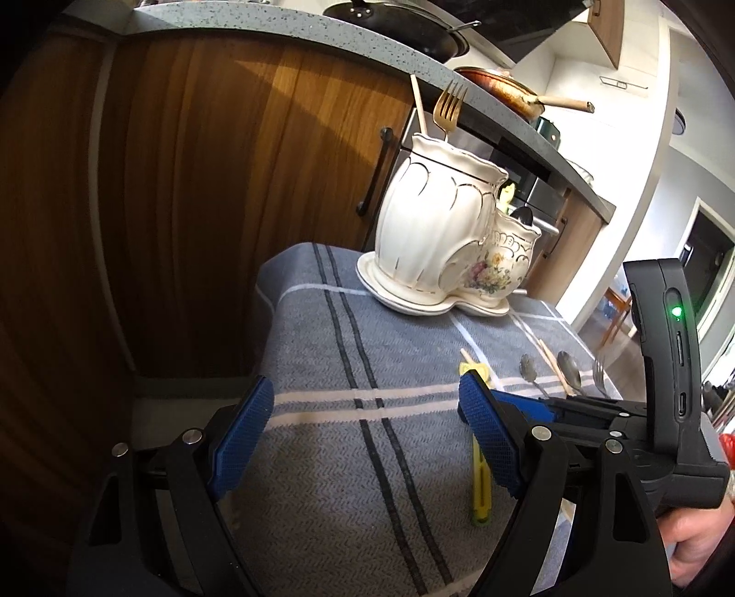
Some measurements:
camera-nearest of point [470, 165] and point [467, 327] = point [470, 165]
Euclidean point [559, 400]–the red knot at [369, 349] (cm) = Not visible.
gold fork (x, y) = [448, 107]
